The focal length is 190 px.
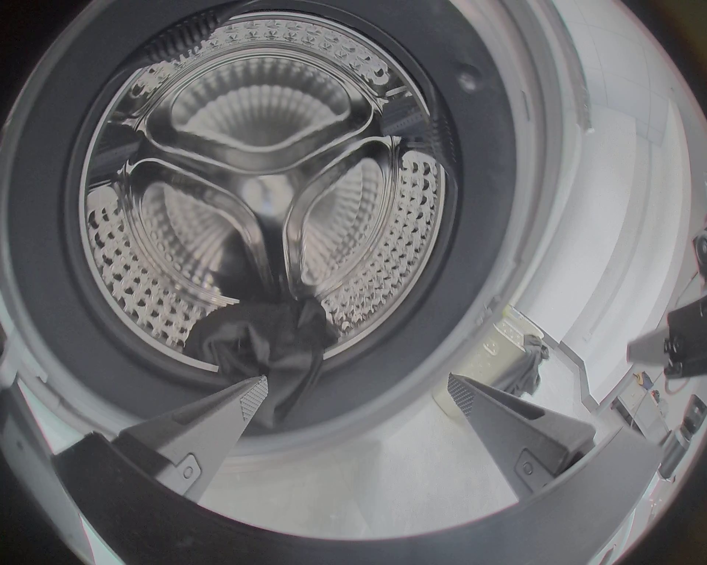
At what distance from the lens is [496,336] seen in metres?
0.421

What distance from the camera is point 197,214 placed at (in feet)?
0.802

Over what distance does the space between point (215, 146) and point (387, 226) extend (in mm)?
346

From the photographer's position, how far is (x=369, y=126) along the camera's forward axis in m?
0.276

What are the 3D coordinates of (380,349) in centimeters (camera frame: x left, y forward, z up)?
(-3.0, 20.0, -7.4)

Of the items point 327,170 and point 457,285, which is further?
point 327,170

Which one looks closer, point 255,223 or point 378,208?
point 255,223

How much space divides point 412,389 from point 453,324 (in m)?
0.074

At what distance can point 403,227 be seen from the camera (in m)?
0.352

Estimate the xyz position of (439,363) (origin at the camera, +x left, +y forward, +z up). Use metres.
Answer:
(-0.080, 0.159, -0.075)

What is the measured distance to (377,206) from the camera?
38.4 cm

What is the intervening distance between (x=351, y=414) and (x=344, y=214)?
1.095 ft

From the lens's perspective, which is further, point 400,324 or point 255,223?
point 255,223

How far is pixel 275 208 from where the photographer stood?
279mm

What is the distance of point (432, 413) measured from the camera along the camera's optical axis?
1.743ft

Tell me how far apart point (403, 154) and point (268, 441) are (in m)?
0.447

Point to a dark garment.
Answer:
[272, 345]

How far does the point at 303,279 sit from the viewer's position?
0.398 m
